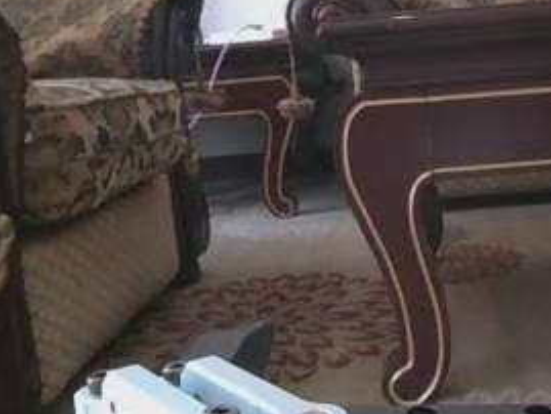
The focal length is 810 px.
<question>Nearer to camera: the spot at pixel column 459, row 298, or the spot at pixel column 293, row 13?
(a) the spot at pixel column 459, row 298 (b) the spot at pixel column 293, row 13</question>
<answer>(a) the spot at pixel column 459, row 298</answer>
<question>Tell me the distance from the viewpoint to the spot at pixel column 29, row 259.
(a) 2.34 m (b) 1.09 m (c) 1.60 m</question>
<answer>(b) 1.09 m</answer>
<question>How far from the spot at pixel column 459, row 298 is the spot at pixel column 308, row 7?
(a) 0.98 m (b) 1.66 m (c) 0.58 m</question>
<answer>(a) 0.98 m</answer>
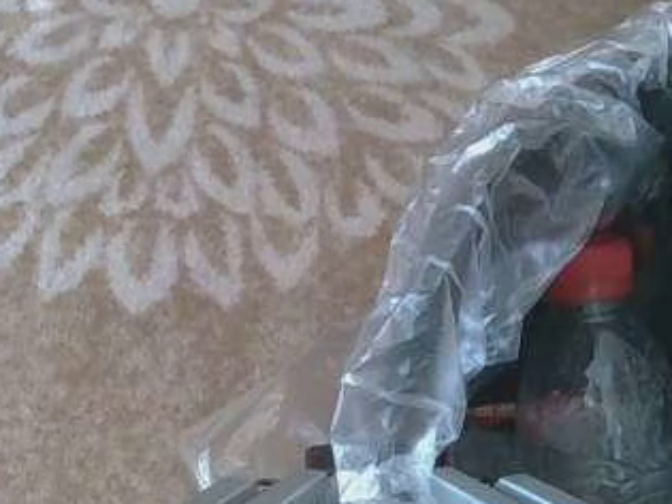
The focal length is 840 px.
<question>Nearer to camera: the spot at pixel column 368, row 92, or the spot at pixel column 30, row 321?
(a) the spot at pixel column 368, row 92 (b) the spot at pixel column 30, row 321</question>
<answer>(b) the spot at pixel column 30, row 321</answer>
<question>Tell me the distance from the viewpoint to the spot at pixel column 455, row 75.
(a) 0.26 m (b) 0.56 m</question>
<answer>(b) 0.56 m</answer>
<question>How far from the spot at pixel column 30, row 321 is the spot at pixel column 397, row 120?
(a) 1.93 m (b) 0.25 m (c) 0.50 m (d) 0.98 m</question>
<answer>(b) 0.25 m</answer>
